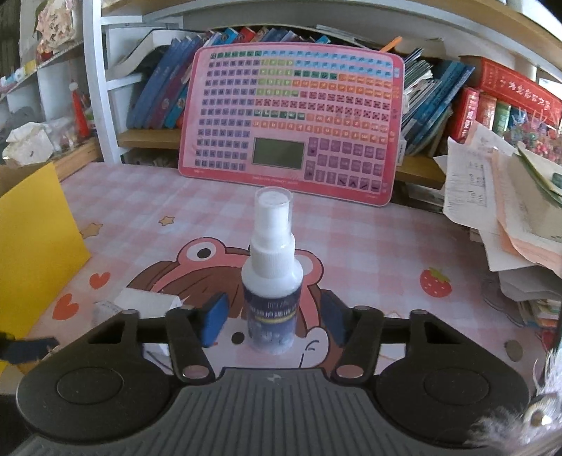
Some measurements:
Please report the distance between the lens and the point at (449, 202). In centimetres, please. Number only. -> 20.7
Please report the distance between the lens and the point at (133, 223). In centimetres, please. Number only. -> 29.4
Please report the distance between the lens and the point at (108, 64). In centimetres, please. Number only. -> 37.9
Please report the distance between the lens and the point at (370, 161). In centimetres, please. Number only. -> 31.2
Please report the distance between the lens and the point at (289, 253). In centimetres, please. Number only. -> 12.4
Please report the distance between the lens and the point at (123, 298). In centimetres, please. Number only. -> 17.1
